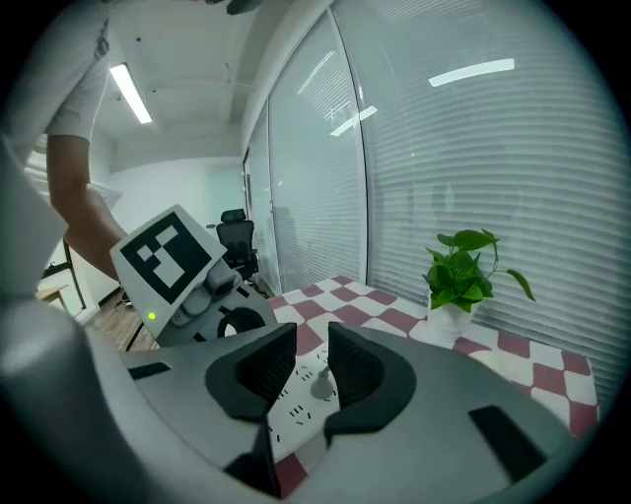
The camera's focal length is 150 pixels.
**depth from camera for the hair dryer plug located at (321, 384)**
15.2cm

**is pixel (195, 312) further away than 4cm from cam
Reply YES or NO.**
YES

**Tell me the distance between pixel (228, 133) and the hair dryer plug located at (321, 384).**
413.3cm

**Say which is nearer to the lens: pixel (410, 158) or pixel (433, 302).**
pixel (433, 302)

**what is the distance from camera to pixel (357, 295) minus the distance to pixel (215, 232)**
-224.5cm

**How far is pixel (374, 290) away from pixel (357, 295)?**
6.6cm

